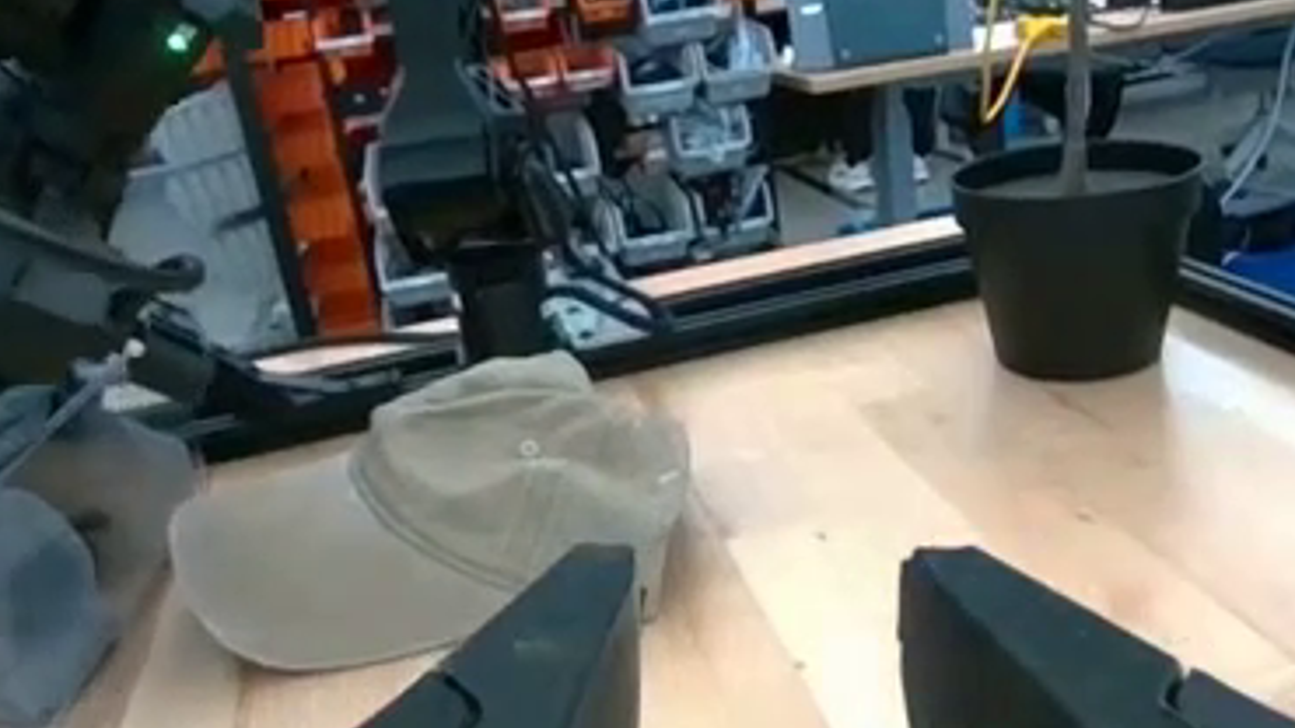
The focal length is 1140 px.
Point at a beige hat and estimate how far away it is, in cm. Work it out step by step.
Pixel: (355, 558)
Opposite edges: (172, 556), (686, 468)
Span in the image = sqrt((686 - 172)^2 + (556 - 468)^2) = 521 px
True span ≈ 19.9 cm
Distance from the camera = focal length * true span / span in the image = 1140 * 19.9 / 521 = 43.5 cm
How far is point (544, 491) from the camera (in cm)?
43.0
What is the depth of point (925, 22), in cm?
207.7
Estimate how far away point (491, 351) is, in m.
0.630
